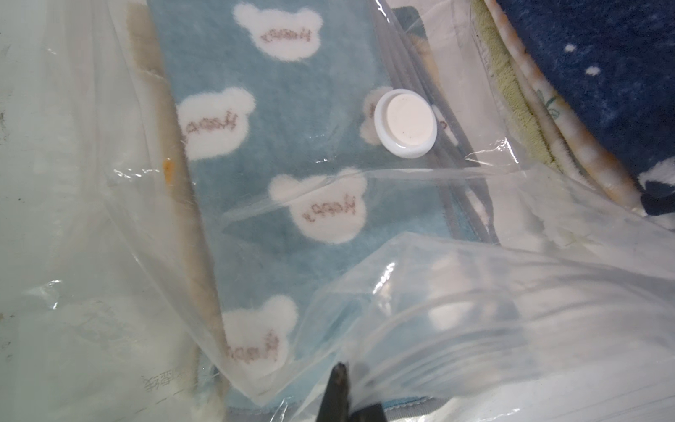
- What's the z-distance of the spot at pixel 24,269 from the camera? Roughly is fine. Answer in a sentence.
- It's 21 centimetres away.
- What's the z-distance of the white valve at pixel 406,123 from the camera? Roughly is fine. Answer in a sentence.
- It's 19 centimetres away.
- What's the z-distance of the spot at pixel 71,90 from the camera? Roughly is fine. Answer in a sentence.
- It's 24 centimetres away.
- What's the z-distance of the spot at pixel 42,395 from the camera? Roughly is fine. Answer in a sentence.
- It's 19 centimetres away.
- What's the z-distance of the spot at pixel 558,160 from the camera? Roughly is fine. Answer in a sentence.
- It's 29 centimetres away.
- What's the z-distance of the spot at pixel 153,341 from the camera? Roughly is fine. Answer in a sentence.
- It's 21 centimetres away.
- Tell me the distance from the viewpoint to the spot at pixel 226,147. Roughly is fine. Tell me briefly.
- 18 centimetres, roughly.
